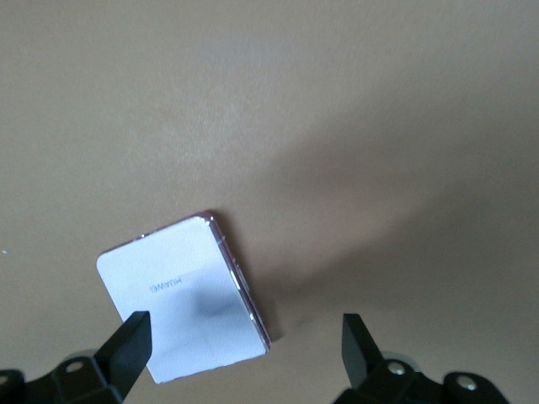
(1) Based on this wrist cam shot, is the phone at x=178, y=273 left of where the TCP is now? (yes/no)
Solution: Yes
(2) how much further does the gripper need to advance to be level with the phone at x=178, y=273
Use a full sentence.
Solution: Looking down the gripper's axis, the fingertips are behind the phone at x=178, y=273 by 2.0 centimetres.
